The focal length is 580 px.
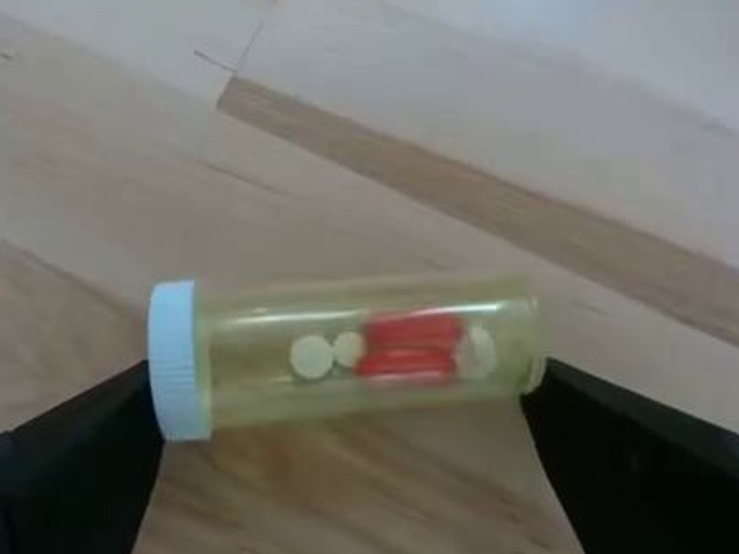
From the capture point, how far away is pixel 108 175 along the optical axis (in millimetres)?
115

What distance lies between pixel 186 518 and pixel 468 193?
3.31 inches

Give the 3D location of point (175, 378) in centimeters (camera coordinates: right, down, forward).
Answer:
(-3.0, 1.6, 8.8)

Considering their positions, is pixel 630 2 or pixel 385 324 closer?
pixel 385 324

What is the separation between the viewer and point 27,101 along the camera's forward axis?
11.6 centimetres

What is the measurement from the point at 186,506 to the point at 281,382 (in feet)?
0.113

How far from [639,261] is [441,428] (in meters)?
0.052

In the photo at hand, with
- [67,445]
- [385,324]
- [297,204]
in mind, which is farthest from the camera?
[297,204]

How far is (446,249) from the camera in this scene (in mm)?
119

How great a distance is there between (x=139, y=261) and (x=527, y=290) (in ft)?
0.253

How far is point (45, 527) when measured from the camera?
61 mm

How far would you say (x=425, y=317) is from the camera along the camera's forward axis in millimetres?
99

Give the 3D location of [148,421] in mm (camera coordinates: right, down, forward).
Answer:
(-36, 23, 90)

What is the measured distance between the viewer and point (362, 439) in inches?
4.34

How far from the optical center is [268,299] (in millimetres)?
104

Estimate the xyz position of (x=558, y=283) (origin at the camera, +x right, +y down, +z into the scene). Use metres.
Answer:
(0.037, 0.001, 0.120)

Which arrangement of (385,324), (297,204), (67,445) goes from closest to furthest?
(67,445) → (385,324) → (297,204)

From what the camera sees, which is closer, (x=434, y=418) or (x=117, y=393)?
(x=117, y=393)

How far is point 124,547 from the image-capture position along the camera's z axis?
0.082 m

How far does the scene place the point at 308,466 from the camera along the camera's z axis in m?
0.108

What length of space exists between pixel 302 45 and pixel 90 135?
0.049 metres
